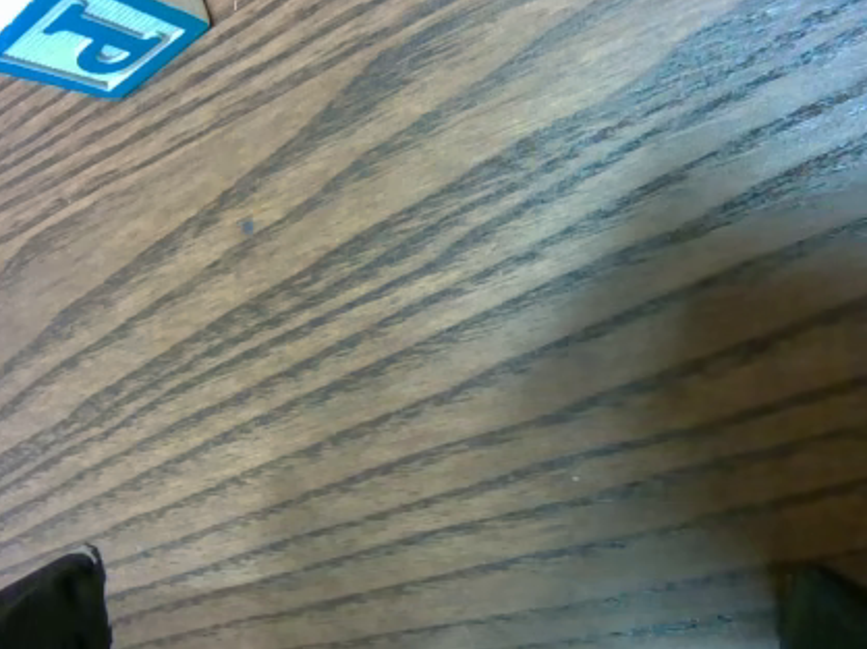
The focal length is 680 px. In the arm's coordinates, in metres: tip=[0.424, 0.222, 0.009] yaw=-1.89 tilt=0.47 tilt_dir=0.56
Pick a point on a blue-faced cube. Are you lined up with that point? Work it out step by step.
Blue-faced cube: at (75, 32)
Spot straight below the gripper: (510, 534)
Error right in the image ≈ -0.075 m
Error up in the image ≈ 0.085 m
Image right, in the arm's axes = (cos(yaw), sin(yaw)) = (cos(-1.89), sin(-1.89)) = (-0.314, -0.949)
Image up, in the arm's axes = (-sin(yaw), cos(yaw)) = (0.949, -0.314)
Move = error right × image right + error up × image up = -0.075 × (-0.314, -0.949) + 0.085 × (0.949, -0.314) = (0.104, 0.044) m
Goal = tip + move = (0.424, 0.222) + (0.104, 0.044) = (0.528, 0.266) m
Distance to move = √(0.104² + 0.044²) = 0.113 m
Lined up (within 0.02 m)? 0.113 ≥ 0.02, so no
